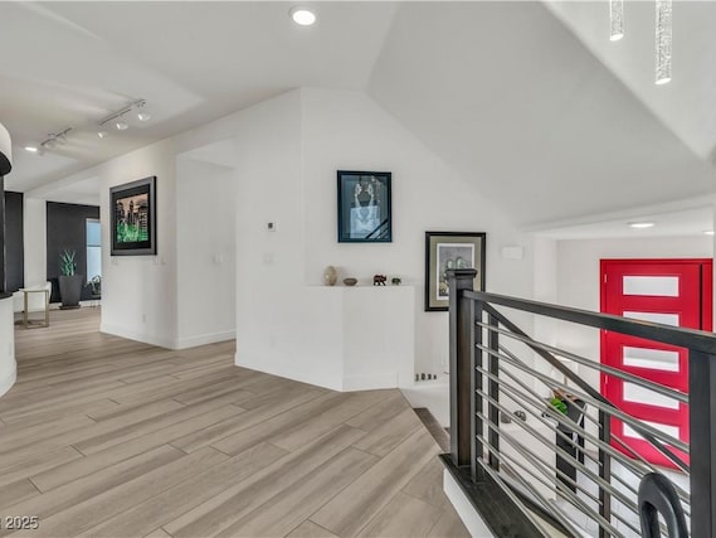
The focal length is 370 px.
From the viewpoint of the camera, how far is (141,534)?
157cm

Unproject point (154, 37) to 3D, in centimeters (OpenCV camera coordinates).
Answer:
(-146, -167, 270)

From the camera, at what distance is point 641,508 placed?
698 millimetres

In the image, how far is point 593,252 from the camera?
15.1ft

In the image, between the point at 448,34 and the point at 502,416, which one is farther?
the point at 502,416

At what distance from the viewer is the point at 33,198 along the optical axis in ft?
26.8

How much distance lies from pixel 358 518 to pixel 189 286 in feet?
12.9

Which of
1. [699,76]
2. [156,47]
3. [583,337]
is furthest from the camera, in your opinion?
[583,337]

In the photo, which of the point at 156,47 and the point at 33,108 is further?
the point at 33,108

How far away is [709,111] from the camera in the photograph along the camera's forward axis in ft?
6.26

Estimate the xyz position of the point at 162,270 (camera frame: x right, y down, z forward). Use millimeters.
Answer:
(-2546, 16, 4903)

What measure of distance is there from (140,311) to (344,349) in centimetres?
360

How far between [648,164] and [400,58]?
183cm

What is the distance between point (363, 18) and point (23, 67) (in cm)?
282

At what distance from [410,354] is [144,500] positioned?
7.24ft

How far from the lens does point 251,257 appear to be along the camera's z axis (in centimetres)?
388

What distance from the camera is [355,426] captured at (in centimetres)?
255

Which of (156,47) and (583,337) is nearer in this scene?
(156,47)

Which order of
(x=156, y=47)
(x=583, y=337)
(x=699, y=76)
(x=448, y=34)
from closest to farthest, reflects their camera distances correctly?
(x=699, y=76) → (x=448, y=34) → (x=156, y=47) → (x=583, y=337)

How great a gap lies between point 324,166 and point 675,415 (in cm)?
472

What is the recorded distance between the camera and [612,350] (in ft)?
14.7

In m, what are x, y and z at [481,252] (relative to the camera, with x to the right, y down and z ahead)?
(1.26, -0.17, 3.70)

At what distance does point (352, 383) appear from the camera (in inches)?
128
